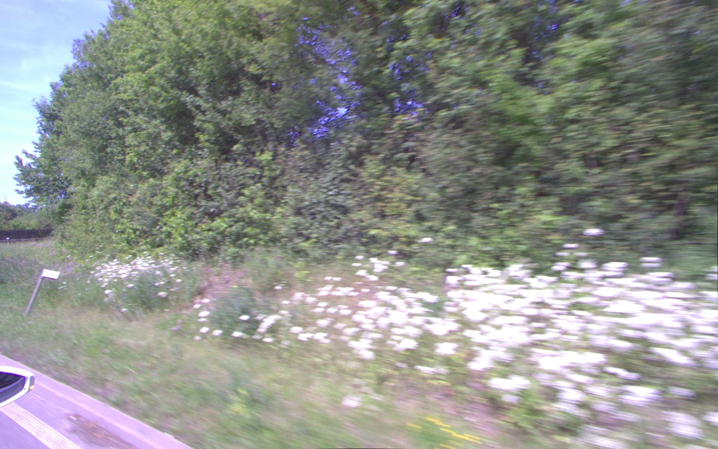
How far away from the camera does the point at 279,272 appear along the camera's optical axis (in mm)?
7140

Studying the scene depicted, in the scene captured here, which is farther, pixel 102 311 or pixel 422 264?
pixel 102 311

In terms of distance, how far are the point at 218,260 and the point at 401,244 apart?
521 centimetres

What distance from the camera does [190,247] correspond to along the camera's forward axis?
9857 millimetres

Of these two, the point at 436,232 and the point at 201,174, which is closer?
the point at 436,232

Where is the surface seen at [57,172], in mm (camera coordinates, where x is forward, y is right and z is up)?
(26832, -22081, 4111)

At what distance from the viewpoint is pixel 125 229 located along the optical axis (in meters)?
12.4

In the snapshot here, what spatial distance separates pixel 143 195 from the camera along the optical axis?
37.1 feet

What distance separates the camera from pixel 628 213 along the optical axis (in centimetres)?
457

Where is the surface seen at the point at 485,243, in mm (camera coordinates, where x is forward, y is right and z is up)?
(5299, 1828, -159)

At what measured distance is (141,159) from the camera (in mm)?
12786

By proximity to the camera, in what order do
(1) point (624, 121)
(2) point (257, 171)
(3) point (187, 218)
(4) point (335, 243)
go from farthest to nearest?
1. (3) point (187, 218)
2. (2) point (257, 171)
3. (4) point (335, 243)
4. (1) point (624, 121)

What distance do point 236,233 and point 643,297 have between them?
319 inches

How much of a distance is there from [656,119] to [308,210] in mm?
5770

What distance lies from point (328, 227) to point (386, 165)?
167 centimetres

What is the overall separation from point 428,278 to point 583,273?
208 cm

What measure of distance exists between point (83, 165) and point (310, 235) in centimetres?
1498

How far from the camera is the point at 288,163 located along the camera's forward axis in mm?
9270

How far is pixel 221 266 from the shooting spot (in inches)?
359

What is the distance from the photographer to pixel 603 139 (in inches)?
182

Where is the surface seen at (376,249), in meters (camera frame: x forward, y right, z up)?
(6.54, 0.31, -0.30)

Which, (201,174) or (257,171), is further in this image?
(201,174)

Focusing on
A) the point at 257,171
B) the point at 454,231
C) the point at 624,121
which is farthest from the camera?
the point at 257,171
